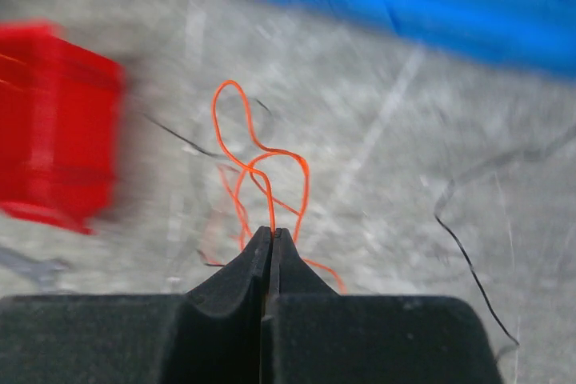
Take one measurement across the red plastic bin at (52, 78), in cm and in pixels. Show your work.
Real size ≈ 18.4 cm
Opposite edges: (36, 220), (41, 23)
Size in pixels = √((41 - 36)² + (220 - 23)²) = 197 px
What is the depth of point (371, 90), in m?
0.264
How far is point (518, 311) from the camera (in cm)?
23.1
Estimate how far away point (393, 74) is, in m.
0.259
